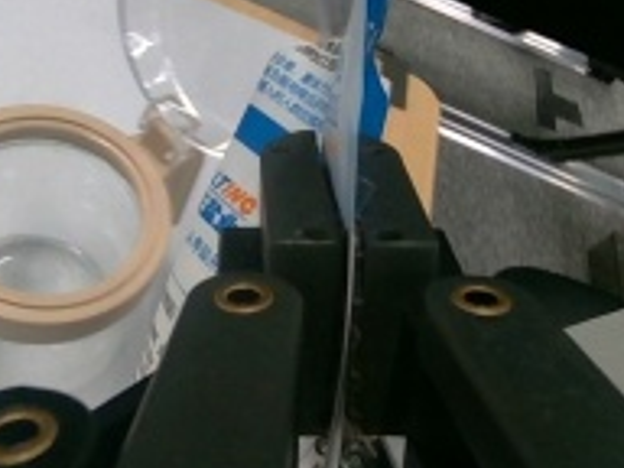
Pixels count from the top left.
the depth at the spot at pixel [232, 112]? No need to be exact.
9 inches
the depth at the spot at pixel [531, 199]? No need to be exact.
58 inches
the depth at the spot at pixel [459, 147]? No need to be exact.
58 inches
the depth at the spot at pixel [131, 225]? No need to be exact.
10 inches
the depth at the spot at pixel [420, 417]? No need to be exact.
3 inches
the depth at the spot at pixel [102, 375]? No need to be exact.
11 inches
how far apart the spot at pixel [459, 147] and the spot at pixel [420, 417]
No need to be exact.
56 inches
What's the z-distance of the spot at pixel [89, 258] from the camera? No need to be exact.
12 inches
